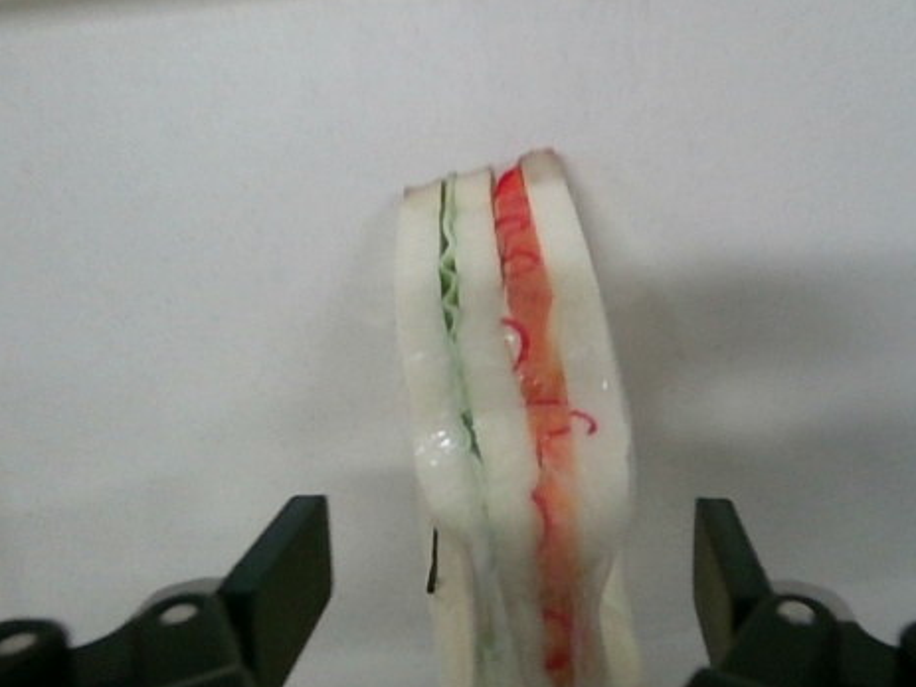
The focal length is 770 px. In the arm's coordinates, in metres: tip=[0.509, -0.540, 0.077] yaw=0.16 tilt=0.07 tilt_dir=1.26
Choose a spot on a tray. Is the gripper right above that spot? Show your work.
Tray: pixel (885, 147)
Spot straight below the gripper: (516, 521)
Error right in the image ≈ 0.109 m
Error up in the image ≈ 0.083 m
Image right, in the arm's axes = (cos(yaw), sin(yaw)) = (cos(0.16), sin(0.16)) = (0.987, 0.159)
Image up, in the arm's axes = (-sin(yaw), cos(yaw)) = (-0.159, 0.987)
Move = error right × image right + error up × image up = 0.109 × (0.987, 0.159) + 0.083 × (-0.159, 0.987) = (0.094, 0.099) m
Goal = tip + move = (0.509, -0.540) + (0.094, 0.099) = (0.603, -0.441) m
Distance to move = √(0.094² + 0.099²) = 0.137 m
Lined up (within 0.02 m)? 0.137 ≥ 0.02, so no
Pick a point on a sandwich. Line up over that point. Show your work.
Sandwich: pixel (519, 424)
Spot straight below the gripper: (516, 521)
Error right in the image ≈ 0.001 m
Error up in the image ≈ 0.019 m
Image right, in the arm's axes = (cos(yaw), sin(yaw)) = (cos(0.16), sin(0.16)) = (0.987, 0.159)
Image up, in the arm's axes = (-sin(yaw), cos(yaw)) = (-0.159, 0.987)
Move = error right × image right + error up × image up = 0.001 × (0.987, 0.159) + 0.019 × (-0.159, 0.987) = (-0.002, 0.019) m
Goal = tip + move = (0.509, -0.540) + (-0.002, 0.019) = (0.507, -0.521) m
Distance to move = √((-0.002)² + 0.019²) = 0.019 m
Lined up to begin with (within 0.02 m)? 0.019 < 0.02, so yes
